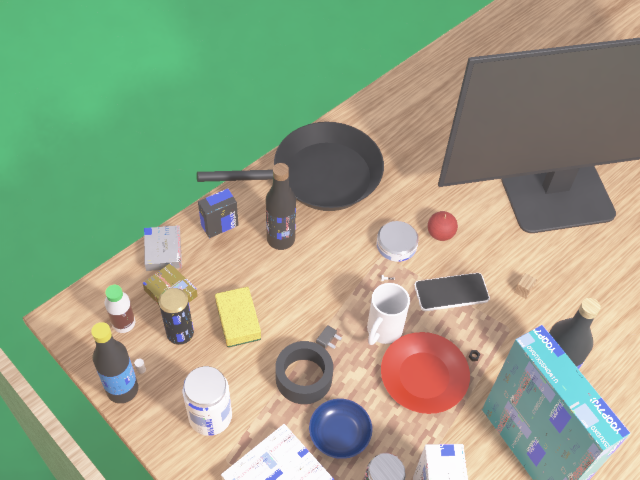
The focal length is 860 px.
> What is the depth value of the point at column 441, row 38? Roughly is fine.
The camera is 7 feet from the point at column 441, row 38.
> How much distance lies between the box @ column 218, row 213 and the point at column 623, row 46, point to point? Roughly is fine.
That's roughly 3 feet.
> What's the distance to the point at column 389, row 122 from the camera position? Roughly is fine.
The camera is 7 feet from the point at column 389, row 122.
